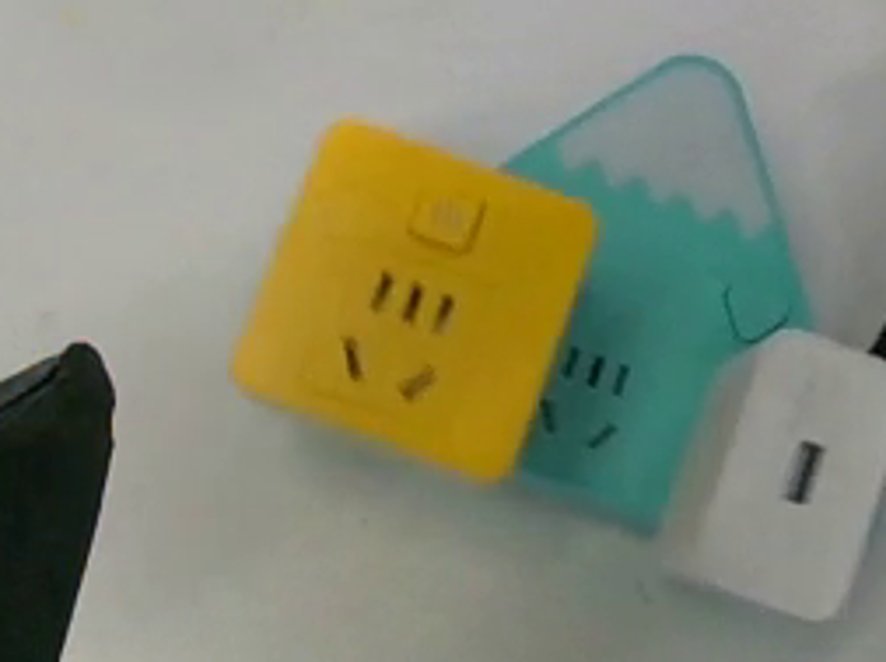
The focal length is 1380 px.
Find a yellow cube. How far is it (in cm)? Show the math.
Pixel: (418, 285)
Opposite edges: (277, 247), (553, 349)
Size in pixels = sqrt((553 - 277)^2 + (349 - 247)^2) = 294 px
Real size ≈ 5.9 cm
Depth = focal length * real size / size in pixels = 1380 * 5.9 / 294 = 27.7 cm
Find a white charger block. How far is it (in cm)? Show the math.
Pixel: (793, 450)
Opposite edges: (744, 596), (827, 339)
Size in pixels = sqrt((827 - 744)^2 + (596 - 339)^2) = 270 px
Real size ≈ 5.7 cm
Depth = focal length * real size / size in pixels = 1380 * 5.7 / 270 = 29.1 cm
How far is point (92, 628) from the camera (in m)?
0.319
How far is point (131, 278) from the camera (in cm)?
35.7
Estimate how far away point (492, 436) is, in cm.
27.4
